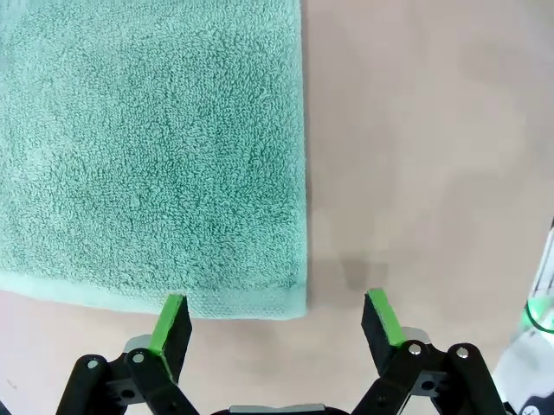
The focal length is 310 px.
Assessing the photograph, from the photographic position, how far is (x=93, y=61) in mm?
119

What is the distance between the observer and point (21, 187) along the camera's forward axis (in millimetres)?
144

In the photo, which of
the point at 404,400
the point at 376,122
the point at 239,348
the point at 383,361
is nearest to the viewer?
the point at 404,400

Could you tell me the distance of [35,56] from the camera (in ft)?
0.383

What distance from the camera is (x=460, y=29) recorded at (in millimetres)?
106

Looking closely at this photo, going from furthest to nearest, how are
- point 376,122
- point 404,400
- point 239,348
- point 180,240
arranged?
1. point 239,348
2. point 180,240
3. point 376,122
4. point 404,400

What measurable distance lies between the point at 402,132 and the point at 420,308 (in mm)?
96

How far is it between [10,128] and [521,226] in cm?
29.6

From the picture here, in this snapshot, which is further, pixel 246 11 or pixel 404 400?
pixel 246 11

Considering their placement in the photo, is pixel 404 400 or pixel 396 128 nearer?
pixel 404 400

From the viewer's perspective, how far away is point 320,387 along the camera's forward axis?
18.2 cm

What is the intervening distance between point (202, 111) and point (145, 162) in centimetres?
3.6

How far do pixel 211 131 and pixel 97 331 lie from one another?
0.509 feet

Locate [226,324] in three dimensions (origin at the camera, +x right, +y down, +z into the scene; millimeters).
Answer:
(-28, 62, 166)

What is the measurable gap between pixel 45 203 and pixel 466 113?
0.224 meters

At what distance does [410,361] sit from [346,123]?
3.73 inches

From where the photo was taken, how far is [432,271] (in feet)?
0.486

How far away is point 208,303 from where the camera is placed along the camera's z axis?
0.529 feet

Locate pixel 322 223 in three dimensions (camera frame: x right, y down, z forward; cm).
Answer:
(2.1, 0.5, 14.2)

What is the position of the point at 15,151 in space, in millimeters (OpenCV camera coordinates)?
(-153, -36, 136)

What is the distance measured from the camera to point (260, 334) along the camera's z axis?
0.548 ft

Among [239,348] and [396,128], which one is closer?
[396,128]

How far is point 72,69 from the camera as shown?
120 millimetres
